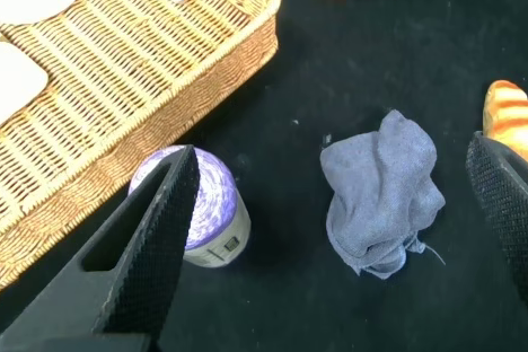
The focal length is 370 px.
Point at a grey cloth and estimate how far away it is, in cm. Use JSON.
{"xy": [384, 207], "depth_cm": 26.8}
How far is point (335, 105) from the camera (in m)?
0.362
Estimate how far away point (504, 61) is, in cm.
40.1
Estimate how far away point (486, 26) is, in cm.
41.6
